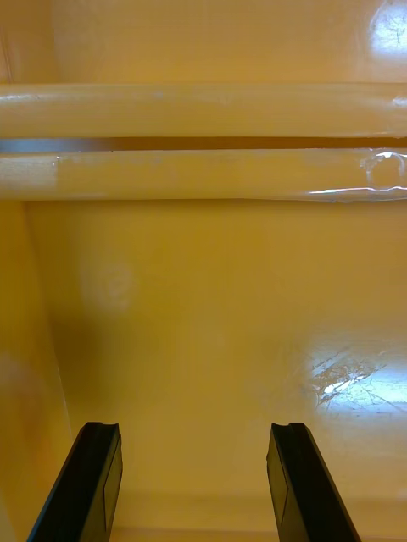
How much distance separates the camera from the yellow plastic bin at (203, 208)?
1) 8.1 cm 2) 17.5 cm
2) 17.5 cm
